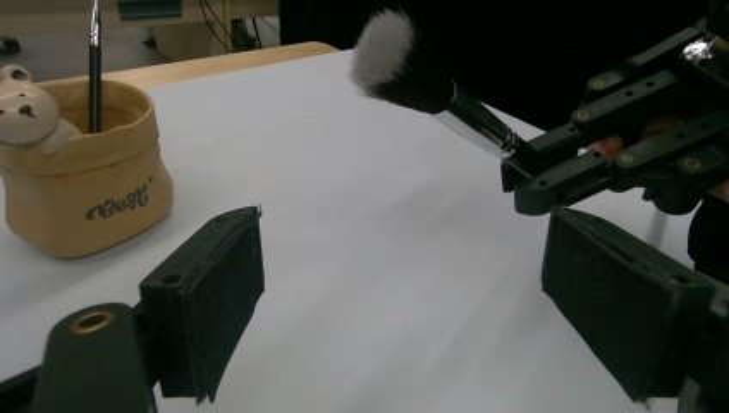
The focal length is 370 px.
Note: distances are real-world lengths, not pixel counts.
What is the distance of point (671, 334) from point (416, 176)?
292 mm

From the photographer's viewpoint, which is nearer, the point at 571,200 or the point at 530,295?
the point at 571,200

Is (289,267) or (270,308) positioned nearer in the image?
(270,308)

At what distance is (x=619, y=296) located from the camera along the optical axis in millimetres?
71

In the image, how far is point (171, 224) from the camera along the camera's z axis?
25.1 centimetres

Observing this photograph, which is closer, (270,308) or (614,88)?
(614,88)

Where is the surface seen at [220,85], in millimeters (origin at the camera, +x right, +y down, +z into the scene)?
(-164, -137, 421)

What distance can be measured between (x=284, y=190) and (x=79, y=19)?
4.370ft

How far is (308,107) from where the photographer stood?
41.8cm

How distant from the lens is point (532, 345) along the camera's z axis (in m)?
0.23

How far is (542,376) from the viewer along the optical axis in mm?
214

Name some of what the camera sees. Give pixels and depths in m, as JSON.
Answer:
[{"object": "brush", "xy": [430, 81], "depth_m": 0.112}, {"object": "cup", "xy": [81, 172], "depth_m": 0.189}]

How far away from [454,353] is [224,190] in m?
0.20

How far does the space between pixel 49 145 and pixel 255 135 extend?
0.19 meters

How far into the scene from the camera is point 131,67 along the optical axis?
5.713 ft

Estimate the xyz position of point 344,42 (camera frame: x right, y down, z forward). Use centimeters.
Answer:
(-8.0, -62.6, 142.5)

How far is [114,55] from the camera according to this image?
179.7 centimetres

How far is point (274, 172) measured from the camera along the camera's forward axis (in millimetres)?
315
